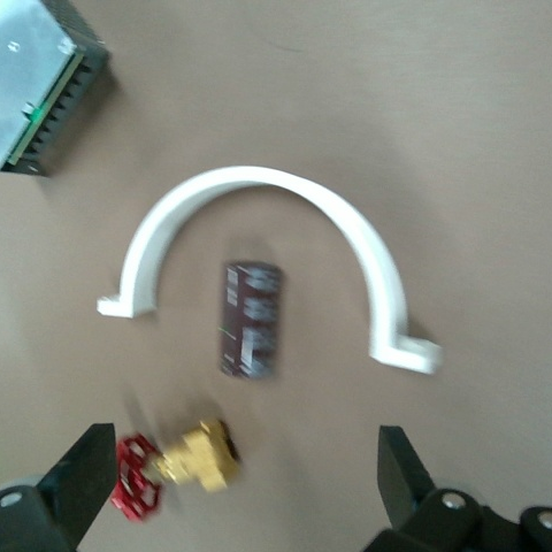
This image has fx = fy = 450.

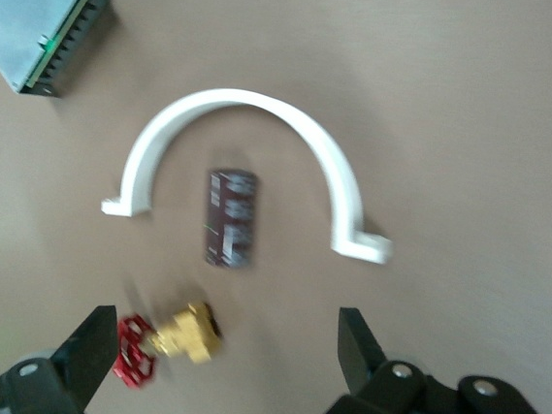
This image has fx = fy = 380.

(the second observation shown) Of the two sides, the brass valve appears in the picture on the left.
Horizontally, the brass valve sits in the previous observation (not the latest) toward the left.
